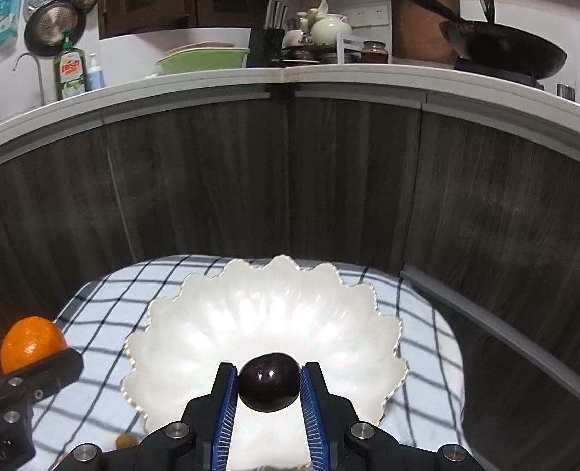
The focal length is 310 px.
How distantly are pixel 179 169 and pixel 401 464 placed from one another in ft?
2.274

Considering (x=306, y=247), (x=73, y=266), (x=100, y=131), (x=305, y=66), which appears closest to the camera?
(x=100, y=131)

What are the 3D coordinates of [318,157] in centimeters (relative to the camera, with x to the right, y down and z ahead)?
(7.0, -19.0, 73.6)

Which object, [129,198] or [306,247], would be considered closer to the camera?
[129,198]

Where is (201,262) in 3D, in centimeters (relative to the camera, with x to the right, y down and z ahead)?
(-15.7, 4.6, 53.9)

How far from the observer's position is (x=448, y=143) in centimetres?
46.5

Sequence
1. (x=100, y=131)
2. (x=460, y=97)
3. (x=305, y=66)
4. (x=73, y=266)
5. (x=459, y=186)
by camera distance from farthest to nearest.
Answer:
1. (x=305, y=66)
2. (x=73, y=266)
3. (x=100, y=131)
4. (x=459, y=186)
5. (x=460, y=97)

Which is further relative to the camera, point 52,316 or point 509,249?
point 52,316

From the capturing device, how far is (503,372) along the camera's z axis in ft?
1.484

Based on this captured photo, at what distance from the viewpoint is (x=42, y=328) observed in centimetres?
11.8

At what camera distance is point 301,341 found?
366 millimetres

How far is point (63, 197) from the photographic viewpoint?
509 millimetres

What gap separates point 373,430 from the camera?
0.234 ft

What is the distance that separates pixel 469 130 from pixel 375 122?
19.5 centimetres

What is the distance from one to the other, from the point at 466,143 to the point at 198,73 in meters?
0.529

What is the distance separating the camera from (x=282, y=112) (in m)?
0.773

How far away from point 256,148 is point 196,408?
29.12 inches

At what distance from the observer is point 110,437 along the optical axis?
9.21 inches

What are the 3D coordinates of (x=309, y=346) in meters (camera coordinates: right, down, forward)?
(0.024, 0.133, 0.358)

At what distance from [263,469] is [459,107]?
21.37 inches

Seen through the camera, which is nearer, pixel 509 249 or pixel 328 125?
pixel 509 249

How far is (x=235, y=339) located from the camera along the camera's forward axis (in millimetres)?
370

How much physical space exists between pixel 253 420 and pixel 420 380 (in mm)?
192
